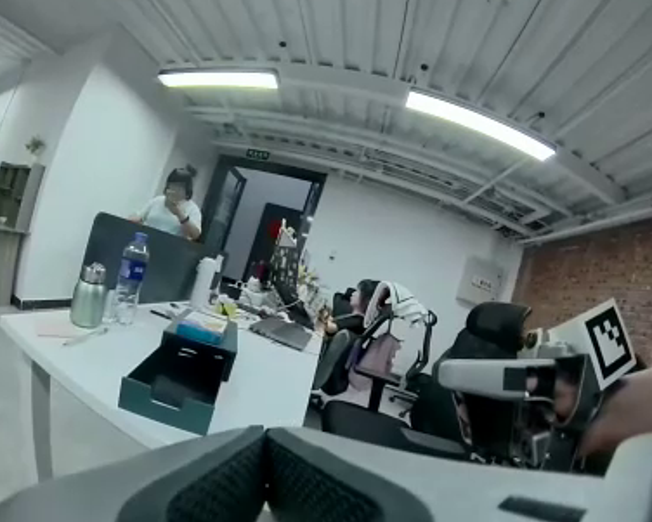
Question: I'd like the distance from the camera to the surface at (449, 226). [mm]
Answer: Maybe 4103 millimeters.

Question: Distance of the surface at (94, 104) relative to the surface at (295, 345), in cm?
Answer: ~277.7 centimeters

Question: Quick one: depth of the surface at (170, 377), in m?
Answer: Looks like 0.374 meters.

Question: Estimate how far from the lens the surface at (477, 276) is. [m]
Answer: About 4.009 meters from the camera.

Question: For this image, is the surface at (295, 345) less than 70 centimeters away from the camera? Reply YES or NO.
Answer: NO

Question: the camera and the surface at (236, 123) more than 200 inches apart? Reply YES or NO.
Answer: NO

